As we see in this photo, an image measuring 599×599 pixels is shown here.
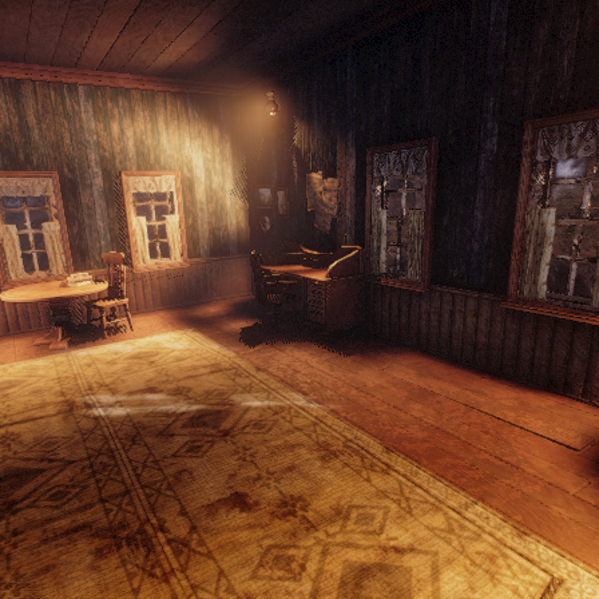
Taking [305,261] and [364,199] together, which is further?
[305,261]

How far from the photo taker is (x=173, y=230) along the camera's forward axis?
25.3 ft

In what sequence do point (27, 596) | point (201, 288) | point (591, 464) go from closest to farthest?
point (27, 596) → point (591, 464) → point (201, 288)

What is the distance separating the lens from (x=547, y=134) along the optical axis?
3.97m

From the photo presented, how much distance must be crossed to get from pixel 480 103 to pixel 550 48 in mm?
679

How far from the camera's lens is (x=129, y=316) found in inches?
251

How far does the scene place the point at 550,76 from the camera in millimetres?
3956

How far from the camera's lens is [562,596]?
6.74 feet

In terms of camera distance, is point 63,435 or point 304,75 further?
point 304,75

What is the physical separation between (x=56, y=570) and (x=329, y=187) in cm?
562

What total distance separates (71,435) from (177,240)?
194 inches

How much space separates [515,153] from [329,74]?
3040mm

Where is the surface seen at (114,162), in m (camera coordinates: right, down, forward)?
(-3.11, -2.27, 7.00)

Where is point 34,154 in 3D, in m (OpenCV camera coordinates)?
(-4.07, -2.21, 6.32)

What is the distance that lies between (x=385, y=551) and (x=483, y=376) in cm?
282

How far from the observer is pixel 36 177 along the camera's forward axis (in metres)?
6.33

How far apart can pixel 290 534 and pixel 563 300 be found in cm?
323

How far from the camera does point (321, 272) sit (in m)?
6.23

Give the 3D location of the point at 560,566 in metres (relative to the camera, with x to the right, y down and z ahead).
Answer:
(1.31, 1.35, 2.23)

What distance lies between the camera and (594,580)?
2.15 meters

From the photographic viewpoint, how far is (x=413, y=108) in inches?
201

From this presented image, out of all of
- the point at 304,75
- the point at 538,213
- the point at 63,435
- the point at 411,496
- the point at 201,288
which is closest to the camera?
the point at 411,496
